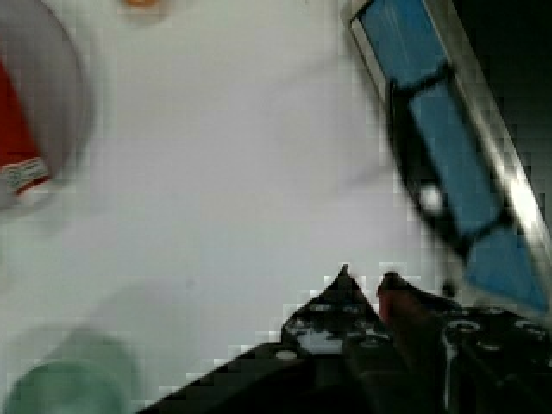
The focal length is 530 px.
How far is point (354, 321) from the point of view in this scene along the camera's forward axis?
5.15 inches

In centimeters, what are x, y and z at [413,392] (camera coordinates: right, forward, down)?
(2.2, 8.5, 2.9)

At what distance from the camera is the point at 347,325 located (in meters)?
0.13

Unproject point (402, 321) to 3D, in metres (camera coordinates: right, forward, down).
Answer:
(0.035, 0.151, 0.032)

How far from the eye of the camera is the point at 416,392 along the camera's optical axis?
3.38 inches

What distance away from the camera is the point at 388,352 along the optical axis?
111 mm

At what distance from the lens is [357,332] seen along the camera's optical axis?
0.406ft

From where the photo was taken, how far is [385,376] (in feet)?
0.30

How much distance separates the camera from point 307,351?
11.4cm

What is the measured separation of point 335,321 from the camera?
0.13m
